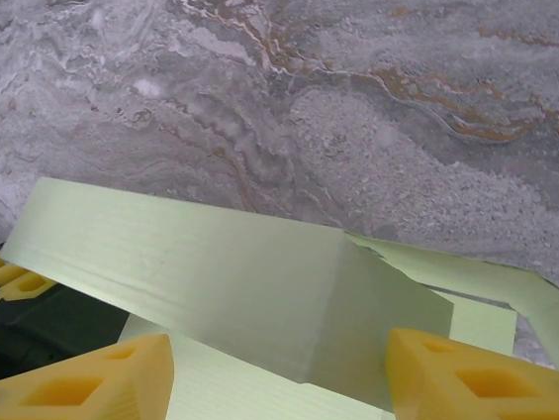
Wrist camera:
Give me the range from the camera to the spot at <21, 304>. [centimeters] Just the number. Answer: 15.8
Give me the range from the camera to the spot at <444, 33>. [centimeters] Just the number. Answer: 20.8
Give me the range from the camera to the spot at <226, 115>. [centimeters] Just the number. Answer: 27.0
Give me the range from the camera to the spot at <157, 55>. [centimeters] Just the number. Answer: 31.0
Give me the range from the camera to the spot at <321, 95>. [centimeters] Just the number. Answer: 23.8
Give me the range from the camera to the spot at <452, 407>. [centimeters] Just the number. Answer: 6.2
